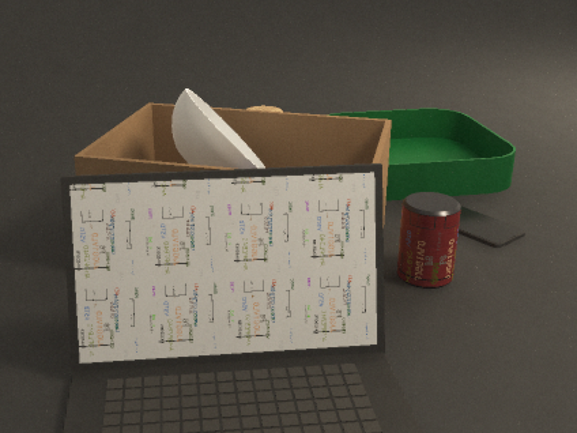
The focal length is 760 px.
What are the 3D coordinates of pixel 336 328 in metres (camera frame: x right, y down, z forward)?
(0.053, 0.123, 0.844)

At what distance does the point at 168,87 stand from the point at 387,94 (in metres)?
0.559

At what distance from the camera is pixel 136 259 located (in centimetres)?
79.9

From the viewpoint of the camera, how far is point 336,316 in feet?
2.761

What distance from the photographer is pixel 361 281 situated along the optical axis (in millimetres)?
841

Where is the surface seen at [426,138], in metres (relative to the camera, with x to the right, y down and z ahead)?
(0.284, -0.162, 1.582)

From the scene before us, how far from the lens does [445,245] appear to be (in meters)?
0.986

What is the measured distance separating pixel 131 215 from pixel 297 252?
7.16 inches

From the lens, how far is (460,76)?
2.085m

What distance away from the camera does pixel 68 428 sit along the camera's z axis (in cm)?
72.4

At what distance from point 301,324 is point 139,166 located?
0.290 metres

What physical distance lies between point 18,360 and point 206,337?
216mm

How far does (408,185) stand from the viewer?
4.195 ft

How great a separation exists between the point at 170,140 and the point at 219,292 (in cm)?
44.7

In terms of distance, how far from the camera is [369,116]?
1542mm

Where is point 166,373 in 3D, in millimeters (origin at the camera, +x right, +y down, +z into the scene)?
(-129, 166, 807)

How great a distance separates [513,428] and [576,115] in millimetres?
1173

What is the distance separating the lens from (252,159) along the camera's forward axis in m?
1.114
